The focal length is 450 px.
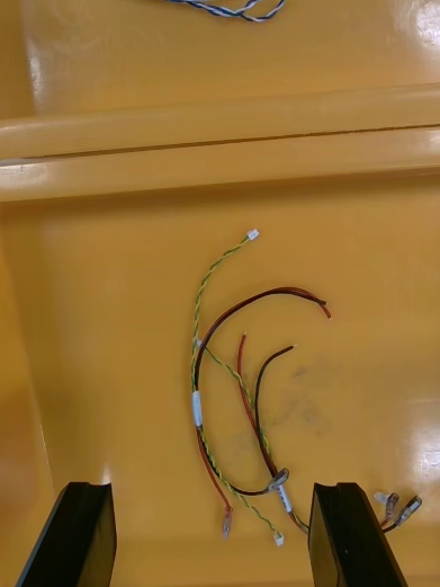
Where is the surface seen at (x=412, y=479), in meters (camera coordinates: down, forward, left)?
(0.117, 0.284, -0.122)

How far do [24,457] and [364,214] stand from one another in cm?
23.8

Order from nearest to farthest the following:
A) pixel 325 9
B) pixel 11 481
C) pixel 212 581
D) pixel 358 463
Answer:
1. pixel 325 9
2. pixel 11 481
3. pixel 358 463
4. pixel 212 581

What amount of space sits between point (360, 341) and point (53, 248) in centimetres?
18.3

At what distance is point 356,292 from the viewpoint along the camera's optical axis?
251 millimetres

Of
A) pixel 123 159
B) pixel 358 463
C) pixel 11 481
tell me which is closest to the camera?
pixel 123 159

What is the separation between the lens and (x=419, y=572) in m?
0.304

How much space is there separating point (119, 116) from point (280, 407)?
186 millimetres

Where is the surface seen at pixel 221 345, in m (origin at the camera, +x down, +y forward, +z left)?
(0.030, 0.260, -0.001)

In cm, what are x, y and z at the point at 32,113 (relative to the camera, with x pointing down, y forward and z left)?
(-9.5, 22.8, 9.9)

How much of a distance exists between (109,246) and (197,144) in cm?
9.5

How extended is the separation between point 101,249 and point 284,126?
125mm

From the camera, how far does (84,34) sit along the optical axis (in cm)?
21.7

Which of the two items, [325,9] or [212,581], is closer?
[325,9]

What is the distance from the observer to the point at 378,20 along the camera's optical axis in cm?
21.5

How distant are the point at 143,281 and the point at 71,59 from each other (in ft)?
0.396

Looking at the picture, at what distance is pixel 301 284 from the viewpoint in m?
0.250

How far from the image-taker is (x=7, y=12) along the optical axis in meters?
0.214

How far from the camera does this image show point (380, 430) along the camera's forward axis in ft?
0.901

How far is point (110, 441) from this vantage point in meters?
0.278

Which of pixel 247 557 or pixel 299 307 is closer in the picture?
pixel 299 307

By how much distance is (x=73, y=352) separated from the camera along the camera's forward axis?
0.263 meters
